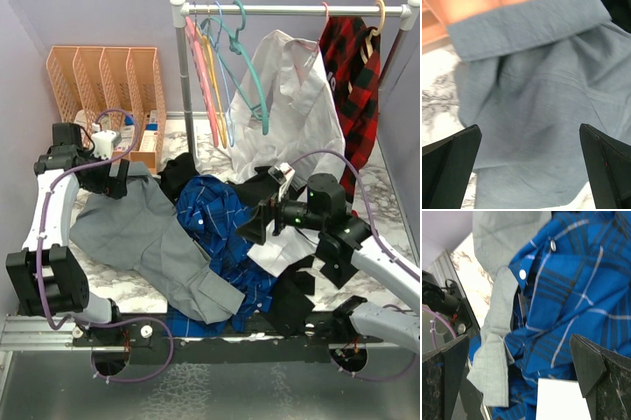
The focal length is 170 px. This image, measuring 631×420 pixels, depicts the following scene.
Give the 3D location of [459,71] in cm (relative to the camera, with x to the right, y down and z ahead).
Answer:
(-11.1, -5.5, 29.1)

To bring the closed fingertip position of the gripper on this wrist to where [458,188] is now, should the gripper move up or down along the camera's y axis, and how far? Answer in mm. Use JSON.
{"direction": "down", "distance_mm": 33}

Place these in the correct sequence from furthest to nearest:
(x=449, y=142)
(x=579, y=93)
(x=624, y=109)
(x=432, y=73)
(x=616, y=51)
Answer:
(x=432, y=73), (x=624, y=109), (x=579, y=93), (x=616, y=51), (x=449, y=142)

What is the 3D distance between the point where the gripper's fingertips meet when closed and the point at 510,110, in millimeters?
55

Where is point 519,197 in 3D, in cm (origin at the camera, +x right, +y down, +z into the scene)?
(-0.9, 12.1, 22.0)

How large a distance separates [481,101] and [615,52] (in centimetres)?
15.5

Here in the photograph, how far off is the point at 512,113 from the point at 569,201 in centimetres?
20.4

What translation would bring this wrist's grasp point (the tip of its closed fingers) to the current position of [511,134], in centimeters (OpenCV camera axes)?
(-1.9, 1.3, 4.3)

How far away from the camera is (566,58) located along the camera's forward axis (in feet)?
0.549

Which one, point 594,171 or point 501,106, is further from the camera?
point 501,106

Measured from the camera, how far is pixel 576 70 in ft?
0.578

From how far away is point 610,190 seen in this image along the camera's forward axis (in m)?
0.087

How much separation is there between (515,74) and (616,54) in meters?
0.107

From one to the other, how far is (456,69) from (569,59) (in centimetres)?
20.1

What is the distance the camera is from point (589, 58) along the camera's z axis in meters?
0.168

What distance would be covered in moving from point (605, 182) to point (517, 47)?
4.93 inches

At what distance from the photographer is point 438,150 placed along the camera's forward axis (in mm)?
91

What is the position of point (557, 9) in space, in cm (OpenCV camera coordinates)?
(2.5, -7.5, 13.3)

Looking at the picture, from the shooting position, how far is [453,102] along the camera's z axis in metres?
0.305

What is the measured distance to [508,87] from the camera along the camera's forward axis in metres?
0.204

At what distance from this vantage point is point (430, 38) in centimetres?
26.7

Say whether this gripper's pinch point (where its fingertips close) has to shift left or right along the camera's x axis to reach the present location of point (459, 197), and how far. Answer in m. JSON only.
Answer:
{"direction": "left", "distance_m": 0.046}

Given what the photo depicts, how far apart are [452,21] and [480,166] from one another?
0.203 metres

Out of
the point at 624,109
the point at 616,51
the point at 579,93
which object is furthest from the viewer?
the point at 624,109

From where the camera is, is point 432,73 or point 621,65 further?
point 432,73

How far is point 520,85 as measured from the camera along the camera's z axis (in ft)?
0.650

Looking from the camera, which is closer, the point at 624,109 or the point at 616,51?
the point at 616,51
